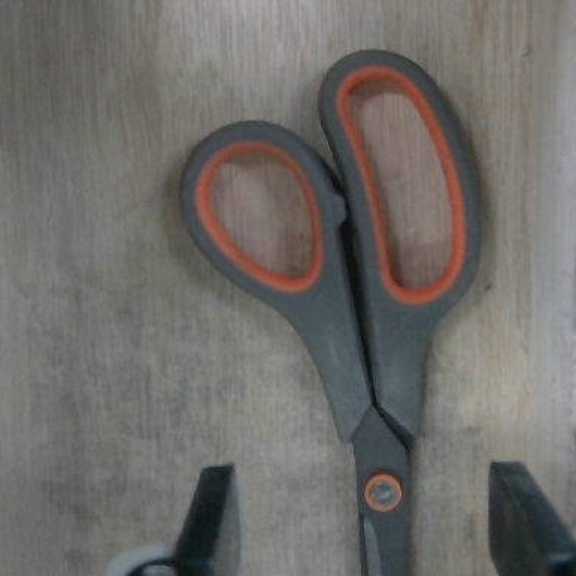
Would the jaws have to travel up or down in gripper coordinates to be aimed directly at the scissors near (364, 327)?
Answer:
up
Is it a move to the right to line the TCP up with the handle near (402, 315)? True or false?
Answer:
true
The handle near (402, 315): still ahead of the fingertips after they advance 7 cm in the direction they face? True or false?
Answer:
false
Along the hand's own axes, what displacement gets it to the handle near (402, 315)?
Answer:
right: 1.2 cm / up: 3.8 cm / forward: 2.9 cm
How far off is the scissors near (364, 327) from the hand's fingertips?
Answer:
approx. 4.6 cm
